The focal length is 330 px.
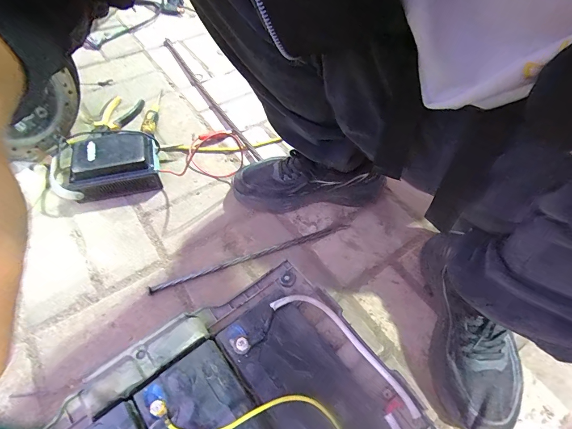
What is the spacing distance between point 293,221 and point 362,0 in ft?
1.21

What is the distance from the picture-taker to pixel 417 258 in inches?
21.39

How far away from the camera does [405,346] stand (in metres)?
0.47

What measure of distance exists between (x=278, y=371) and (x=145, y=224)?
15.30 inches

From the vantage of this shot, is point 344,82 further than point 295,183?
No

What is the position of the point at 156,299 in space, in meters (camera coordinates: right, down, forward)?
(-0.191, 0.125, 0.489)

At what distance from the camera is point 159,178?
599mm

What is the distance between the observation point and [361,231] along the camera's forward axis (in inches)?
22.62

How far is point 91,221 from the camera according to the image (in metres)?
0.57

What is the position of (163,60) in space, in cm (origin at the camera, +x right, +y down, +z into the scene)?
(-31.9, -40.0, 86.5)

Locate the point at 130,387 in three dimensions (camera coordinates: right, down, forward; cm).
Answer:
(-12.7, 14.1, 27.2)

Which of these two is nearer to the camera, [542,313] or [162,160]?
[542,313]

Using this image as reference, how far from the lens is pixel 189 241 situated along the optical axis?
21.72 inches

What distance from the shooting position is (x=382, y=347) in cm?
46.7

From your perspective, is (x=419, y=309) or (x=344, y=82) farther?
(x=419, y=309)

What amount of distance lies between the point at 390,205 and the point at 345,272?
6.77 inches

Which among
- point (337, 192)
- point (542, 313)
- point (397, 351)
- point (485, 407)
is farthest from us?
point (337, 192)

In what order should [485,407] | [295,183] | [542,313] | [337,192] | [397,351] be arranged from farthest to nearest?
[337,192]
[295,183]
[397,351]
[485,407]
[542,313]

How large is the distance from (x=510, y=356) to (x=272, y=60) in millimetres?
442

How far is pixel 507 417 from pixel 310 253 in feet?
1.04

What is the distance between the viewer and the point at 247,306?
33.1cm

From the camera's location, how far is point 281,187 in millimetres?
552
